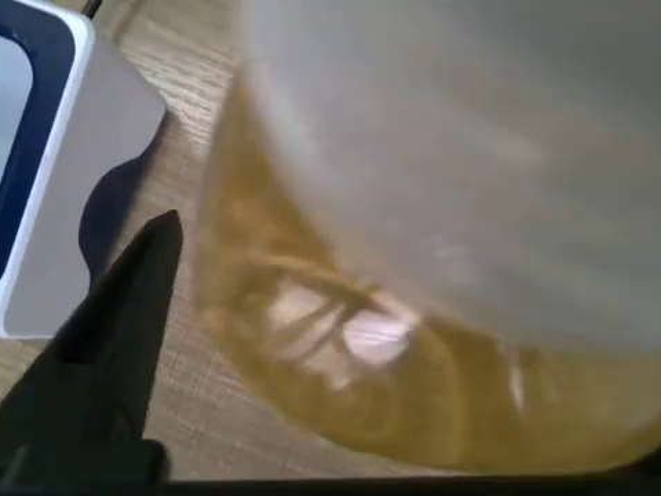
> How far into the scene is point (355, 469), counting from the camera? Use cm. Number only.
18.0
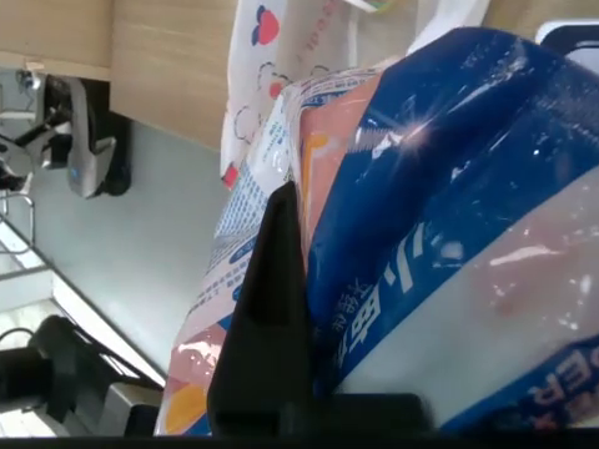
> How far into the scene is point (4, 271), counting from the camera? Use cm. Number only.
249.5
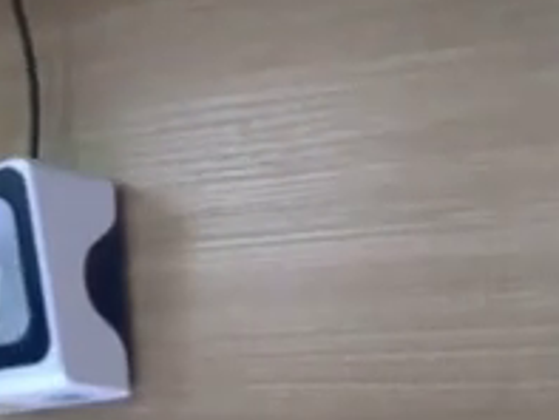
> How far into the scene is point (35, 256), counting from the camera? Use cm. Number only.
40.8
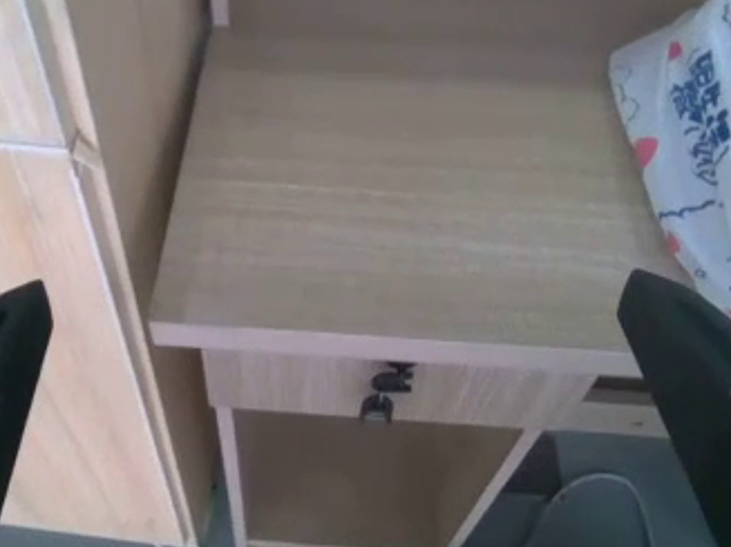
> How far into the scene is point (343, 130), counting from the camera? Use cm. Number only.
61.4
